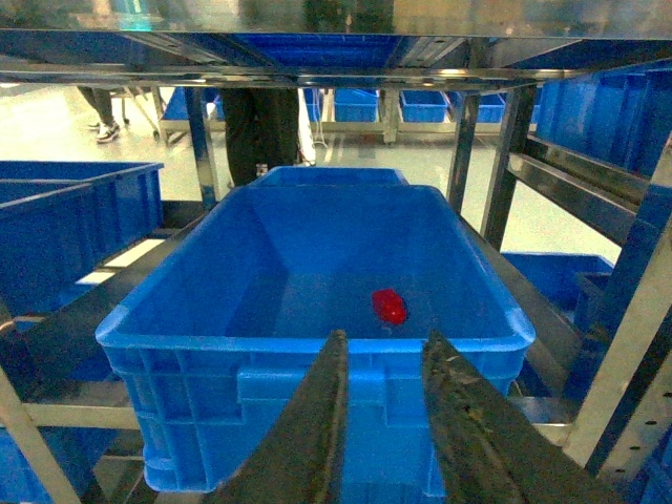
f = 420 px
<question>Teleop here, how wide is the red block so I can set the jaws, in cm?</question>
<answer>4.6</answer>
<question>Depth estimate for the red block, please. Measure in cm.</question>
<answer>60.6</answer>
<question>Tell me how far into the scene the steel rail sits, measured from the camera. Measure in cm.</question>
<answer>75.8</answer>
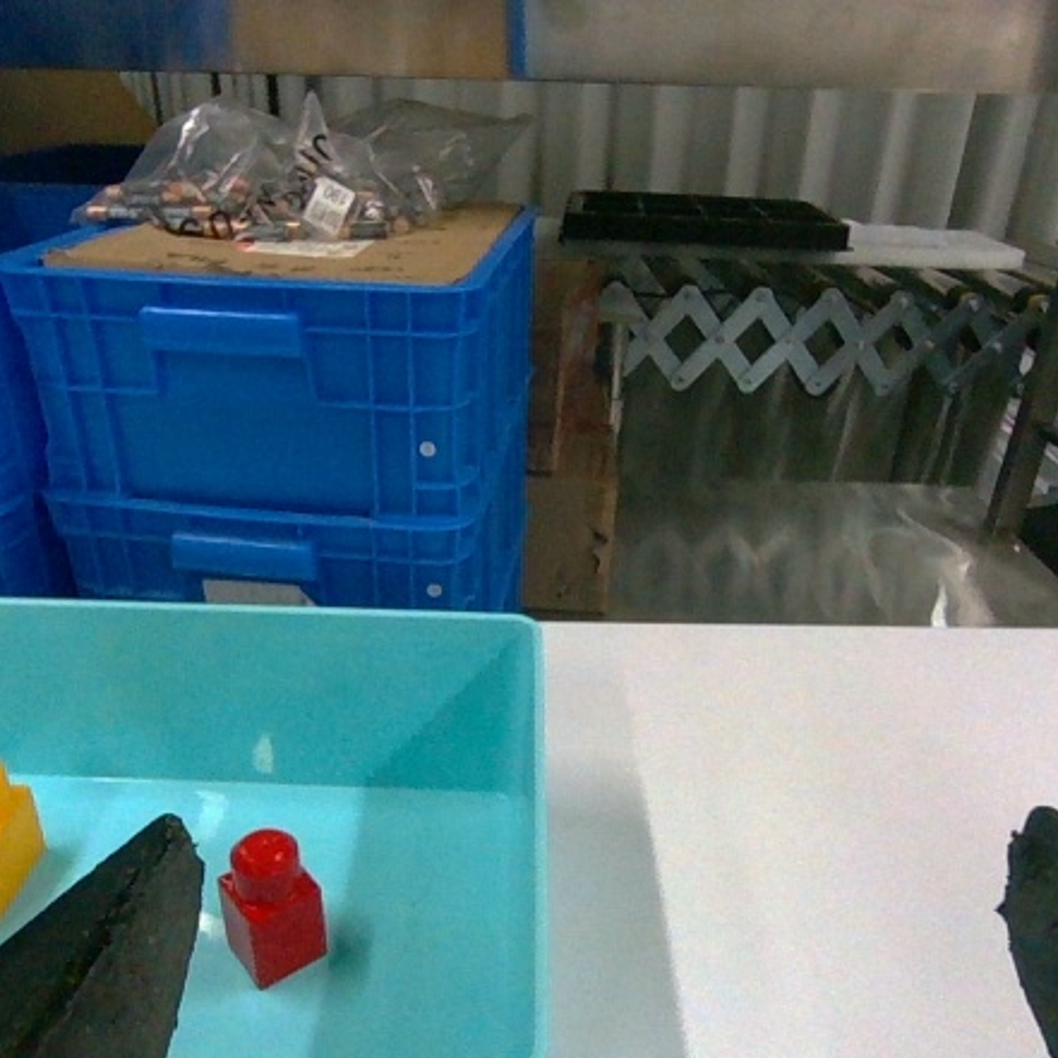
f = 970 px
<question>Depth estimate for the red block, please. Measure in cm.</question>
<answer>36.8</answer>
